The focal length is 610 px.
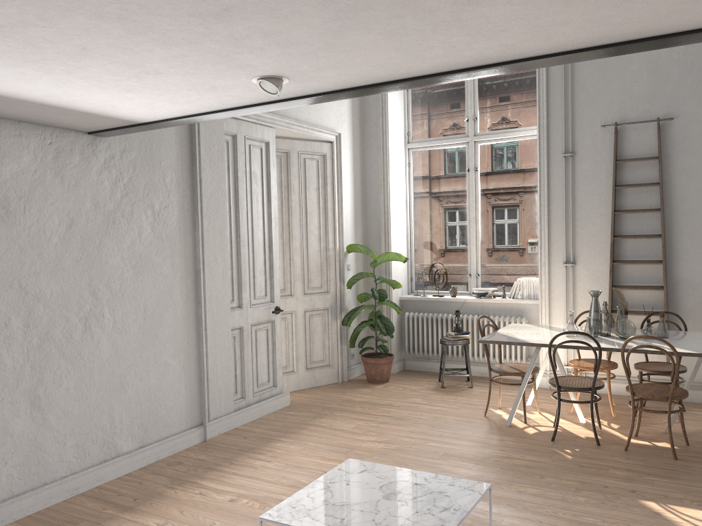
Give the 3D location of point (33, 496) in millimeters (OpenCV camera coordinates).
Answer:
(-2003, 1443, 3833)

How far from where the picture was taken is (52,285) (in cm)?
398

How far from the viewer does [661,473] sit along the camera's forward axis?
421 centimetres

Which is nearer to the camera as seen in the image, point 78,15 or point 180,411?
point 78,15

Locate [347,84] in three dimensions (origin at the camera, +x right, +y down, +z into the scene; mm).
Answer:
(-19, -934, 3089)

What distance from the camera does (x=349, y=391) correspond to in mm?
6730

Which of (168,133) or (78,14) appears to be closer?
(78,14)

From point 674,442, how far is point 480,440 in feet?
4.96

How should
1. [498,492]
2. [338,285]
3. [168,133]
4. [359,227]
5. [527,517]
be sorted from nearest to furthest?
[527,517]
[498,492]
[168,133]
[338,285]
[359,227]

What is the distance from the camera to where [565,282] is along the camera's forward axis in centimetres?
647

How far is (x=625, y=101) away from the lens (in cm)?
613

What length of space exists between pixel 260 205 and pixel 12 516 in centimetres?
329

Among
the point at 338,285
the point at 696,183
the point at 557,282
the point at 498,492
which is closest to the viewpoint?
the point at 498,492

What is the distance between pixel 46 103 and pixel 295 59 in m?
1.58

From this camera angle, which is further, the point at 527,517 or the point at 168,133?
the point at 168,133

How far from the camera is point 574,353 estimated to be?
6.50 m

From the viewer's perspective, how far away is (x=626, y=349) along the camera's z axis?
15.4 feet

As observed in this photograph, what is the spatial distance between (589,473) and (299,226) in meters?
3.88

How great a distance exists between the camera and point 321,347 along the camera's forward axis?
7.02 meters

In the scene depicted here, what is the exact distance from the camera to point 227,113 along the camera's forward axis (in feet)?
11.9

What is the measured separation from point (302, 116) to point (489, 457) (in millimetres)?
3918

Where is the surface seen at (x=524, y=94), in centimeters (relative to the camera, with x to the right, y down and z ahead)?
(203, -203, 712)

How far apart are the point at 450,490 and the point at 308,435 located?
2.34 metres
